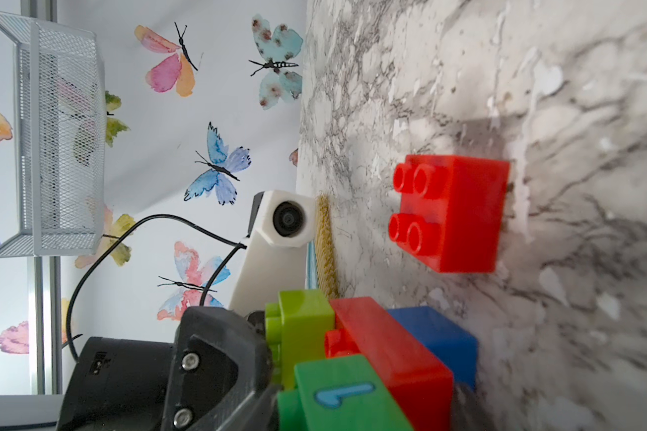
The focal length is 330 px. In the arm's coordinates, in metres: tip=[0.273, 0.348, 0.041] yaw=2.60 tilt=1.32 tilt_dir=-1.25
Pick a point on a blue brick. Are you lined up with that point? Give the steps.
Blue brick: at (439, 339)
Where the gripper would land if lowered vertically: (456, 396)
Gap right in the image: about 0.002 m
Gap up in the image: about 0.016 m
Image right, in the arm's axes = (cos(yaw), sin(yaw)) = (cos(2.60), sin(2.60)) = (-0.857, 0.516)
Image up, in the arm's axes = (-sin(yaw), cos(yaw)) = (-0.516, -0.857)
Move = gap right * image right + gap up * image up = 0.002 * (-0.857, 0.516) + 0.016 * (-0.516, -0.857) = (-0.010, -0.013) m
Target = tip + move = (0.273, 0.348) + (-0.010, -0.013) = (0.263, 0.335) m
Length of the move = sqrt((-0.010)^2 + (-0.013)^2) = 0.016 m
Lined up (within 0.02 m)? 0.016 < 0.02, so yes
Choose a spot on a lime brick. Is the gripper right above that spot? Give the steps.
Lime brick: at (305, 327)
Where the gripper would land if lowered vertically: (456, 396)
Gap right in the image: about -0.025 m
Gap up in the image: about 0.019 m
Image right, in the arm's axes = (cos(yaw), sin(yaw)) = (cos(2.60), sin(2.60)) = (-0.857, 0.516)
Image up, in the arm's axes = (-sin(yaw), cos(yaw)) = (-0.516, -0.857)
Move = gap right * image right + gap up * image up = -0.025 * (-0.857, 0.516) + 0.019 * (-0.516, -0.857) = (0.012, -0.029) m
Target = tip + move = (0.273, 0.348) + (0.012, -0.029) = (0.285, 0.319) m
Length of the move = sqrt(0.012^2 + (-0.029)^2) = 0.031 m
Lined up (within 0.02 m)? 0.031 >= 0.02, so no
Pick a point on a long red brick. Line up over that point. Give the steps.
Long red brick: at (395, 379)
Where the gripper would land if lowered vertically: (456, 396)
Gap right in the image: about 0.019 m (measured parallel to the ground, though from here the point appears left of the landing spot)
Gap up in the image: about 0.010 m
Image right, in the arm's axes = (cos(yaw), sin(yaw)) = (cos(2.60), sin(2.60)) = (-0.857, 0.516)
Image up, in the arm's axes = (-sin(yaw), cos(yaw)) = (-0.516, -0.857)
Move = gap right * image right + gap up * image up = 0.019 * (-0.857, 0.516) + 0.010 * (-0.516, -0.857) = (-0.021, 0.001) m
Target = tip + move = (0.273, 0.348) + (-0.021, 0.001) = (0.252, 0.349) m
Length of the move = sqrt((-0.021)^2 + 0.001^2) = 0.021 m
Lined up already (within 0.02 m)? 0.021 >= 0.02, so no
